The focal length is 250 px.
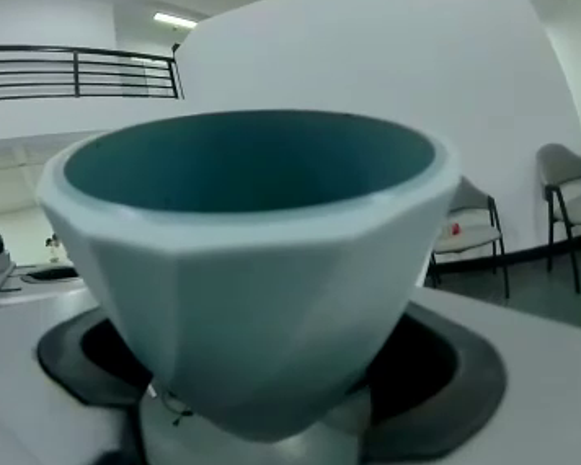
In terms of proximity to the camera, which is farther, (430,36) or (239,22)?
(239,22)

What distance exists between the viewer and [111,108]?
7.949 feet

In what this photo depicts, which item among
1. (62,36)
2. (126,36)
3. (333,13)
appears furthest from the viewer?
(126,36)

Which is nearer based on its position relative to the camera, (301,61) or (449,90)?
(449,90)

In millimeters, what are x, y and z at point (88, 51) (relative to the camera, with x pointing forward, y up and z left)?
(2112, 2371, 2837)

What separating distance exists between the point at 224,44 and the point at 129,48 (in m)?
2.898

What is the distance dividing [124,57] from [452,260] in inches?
192.73

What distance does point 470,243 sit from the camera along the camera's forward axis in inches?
54.08

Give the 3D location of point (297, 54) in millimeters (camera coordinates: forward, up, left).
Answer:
(1951, 1679, -114)

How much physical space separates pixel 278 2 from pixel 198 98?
1.787m

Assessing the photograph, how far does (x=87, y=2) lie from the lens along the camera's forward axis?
79.20 inches

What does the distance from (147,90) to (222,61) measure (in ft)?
4.796

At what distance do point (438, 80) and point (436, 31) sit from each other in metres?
0.375

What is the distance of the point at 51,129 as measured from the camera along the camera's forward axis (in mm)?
1886

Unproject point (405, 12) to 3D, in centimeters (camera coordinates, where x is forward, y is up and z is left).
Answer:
(132.8, 159.7, -96.5)

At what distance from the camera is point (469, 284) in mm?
1723

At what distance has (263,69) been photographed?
7.302 ft

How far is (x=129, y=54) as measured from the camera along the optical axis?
2.624 m

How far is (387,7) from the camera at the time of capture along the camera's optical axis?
4.509 feet

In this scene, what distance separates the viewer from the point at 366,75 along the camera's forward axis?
67.60 inches

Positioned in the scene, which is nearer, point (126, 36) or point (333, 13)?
point (333, 13)

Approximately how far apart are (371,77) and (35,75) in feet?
13.134

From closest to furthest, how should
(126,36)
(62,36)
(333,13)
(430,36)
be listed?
(430,36), (333,13), (62,36), (126,36)
